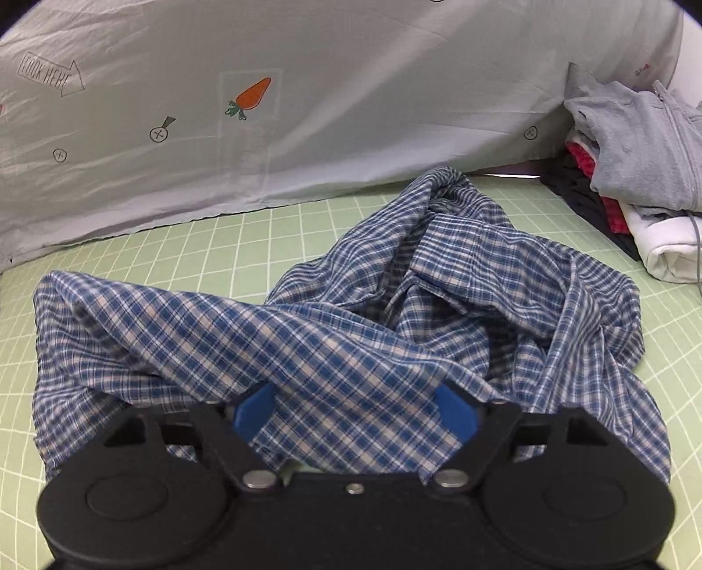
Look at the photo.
The scene depth at the green grid mat located at [132, 263] is 34cm.
Between the crumpled blue plaid shirt located at [395, 307] and pixel [191, 216], the one that comes first in depth is the crumpled blue plaid shirt located at [395, 307].
Of pixel [561, 140] and pixel [429, 307], the more remote from the camera is pixel [561, 140].
Of the two, pixel [301, 249] and pixel [442, 160], the one nearest the camera is pixel [301, 249].
Of pixel [143, 73] and pixel [195, 158], the camera is closer to pixel [143, 73].
A string stretched from pixel [191, 216] to the green grid mat located at [132, 263] would measure 11cm.
The 3D distance between the crumpled blue plaid shirt located at [395, 307] and pixel [143, 73] comes to 41cm.
